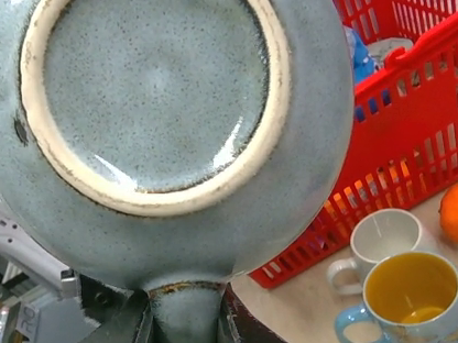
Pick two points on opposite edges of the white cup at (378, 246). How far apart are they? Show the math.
Actual size ≈ 11.5 cm
Opposite edges: (327, 272), (421, 225)
Size in the image = √((421 − 327)² + (272 − 225)²) = 105 px
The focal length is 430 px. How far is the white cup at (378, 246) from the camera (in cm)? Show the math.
Distance from the camera = focal length × actual size / size in the image = 430 × 11.5 / 105 = 47.1 cm
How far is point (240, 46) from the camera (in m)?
0.09
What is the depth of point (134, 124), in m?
0.09
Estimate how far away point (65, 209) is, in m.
0.09
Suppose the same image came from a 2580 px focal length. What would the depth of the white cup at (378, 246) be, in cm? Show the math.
Distance from the camera = focal length × actual size / size in the image = 2580 × 11.5 / 105 = 282.6 cm
